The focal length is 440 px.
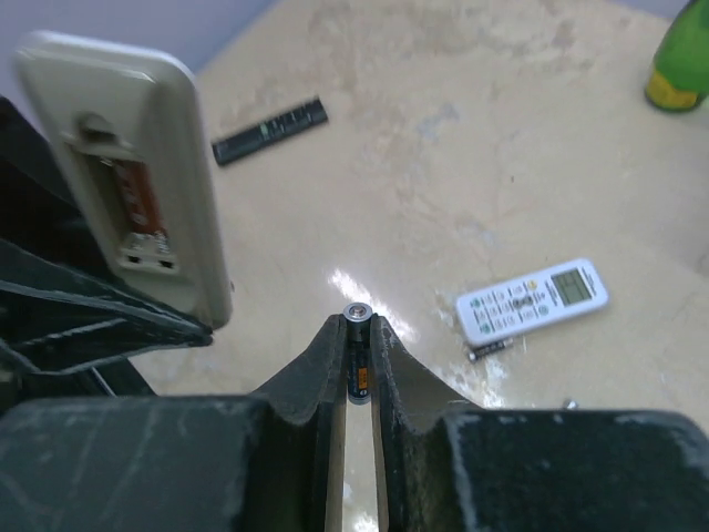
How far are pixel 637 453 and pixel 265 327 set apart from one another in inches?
17.51

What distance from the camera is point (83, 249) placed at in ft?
0.645

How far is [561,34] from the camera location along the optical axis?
0.528m

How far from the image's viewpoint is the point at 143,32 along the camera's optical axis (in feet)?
1.888

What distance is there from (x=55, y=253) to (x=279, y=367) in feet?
0.871

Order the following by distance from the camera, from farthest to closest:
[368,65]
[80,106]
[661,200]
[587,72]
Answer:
[368,65], [587,72], [661,200], [80,106]

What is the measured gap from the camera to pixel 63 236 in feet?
0.626

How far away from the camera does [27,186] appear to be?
173mm

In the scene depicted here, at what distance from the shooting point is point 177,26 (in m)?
0.603

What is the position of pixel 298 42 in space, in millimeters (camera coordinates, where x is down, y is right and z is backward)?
(-326, -92, -613)

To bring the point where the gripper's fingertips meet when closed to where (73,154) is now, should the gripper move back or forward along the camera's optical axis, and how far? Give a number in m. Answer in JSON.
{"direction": "back", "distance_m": 0.018}

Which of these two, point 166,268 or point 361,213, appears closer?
point 166,268

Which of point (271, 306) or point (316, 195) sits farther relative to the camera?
point (316, 195)

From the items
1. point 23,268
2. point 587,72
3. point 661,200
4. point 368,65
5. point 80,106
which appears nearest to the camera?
point 80,106

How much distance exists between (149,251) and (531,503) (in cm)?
16.9

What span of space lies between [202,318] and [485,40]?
525 millimetres

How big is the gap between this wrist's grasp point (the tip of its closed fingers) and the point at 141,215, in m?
0.089

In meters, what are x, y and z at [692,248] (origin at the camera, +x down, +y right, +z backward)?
(-0.022, 0.308, -0.402)

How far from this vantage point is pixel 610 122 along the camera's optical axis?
0.469m

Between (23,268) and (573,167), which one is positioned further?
(573,167)

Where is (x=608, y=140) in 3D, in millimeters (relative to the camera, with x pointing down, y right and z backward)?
(-142, 262, -461)

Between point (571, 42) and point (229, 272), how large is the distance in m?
0.489

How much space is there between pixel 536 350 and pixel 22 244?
1.244ft

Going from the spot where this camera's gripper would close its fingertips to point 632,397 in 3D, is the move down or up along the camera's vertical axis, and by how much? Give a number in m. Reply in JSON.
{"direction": "down", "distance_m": 0.088}

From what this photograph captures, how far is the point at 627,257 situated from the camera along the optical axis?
0.411 m

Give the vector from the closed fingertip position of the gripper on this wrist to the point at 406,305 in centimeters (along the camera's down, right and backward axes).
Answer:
(1.5, 4.4, -28.7)

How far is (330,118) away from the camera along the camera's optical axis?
547 mm
